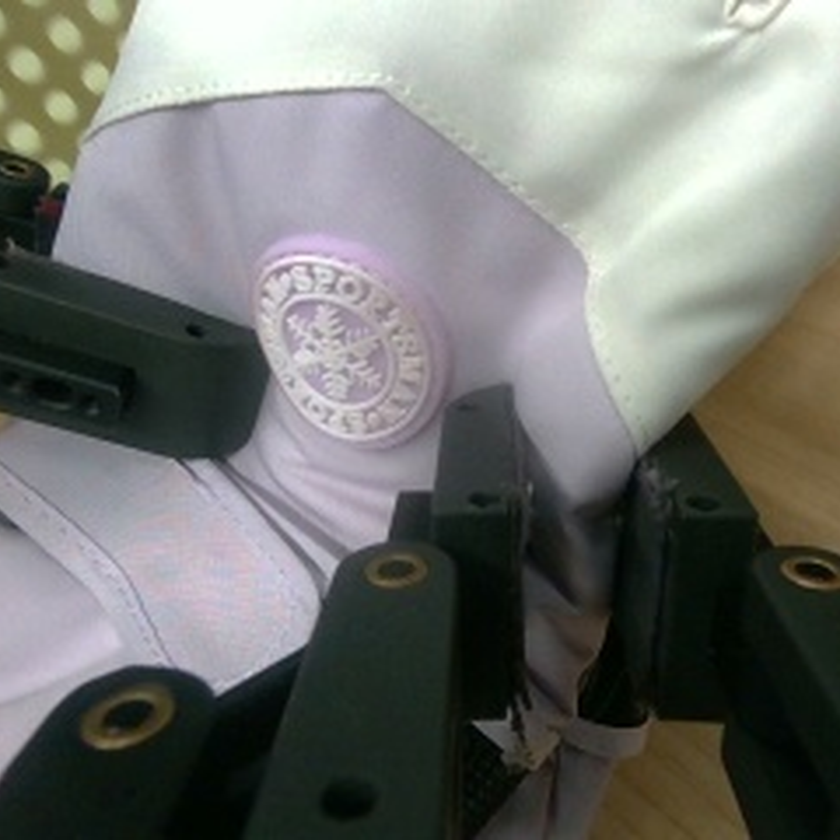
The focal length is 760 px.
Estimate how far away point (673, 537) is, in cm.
7.7
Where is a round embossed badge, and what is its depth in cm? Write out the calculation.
Position in the image: (344, 330)
Endpoints: (265, 267), (416, 418)
Size in the image = √((416 - 265)² + (418 - 267)²) = 214 px
True size ≈ 2.5 cm
Distance = focal length × true size / size in the image = 760 × 2.5 / 214 = 8.9 cm
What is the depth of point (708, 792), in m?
0.140
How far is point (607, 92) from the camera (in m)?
0.081
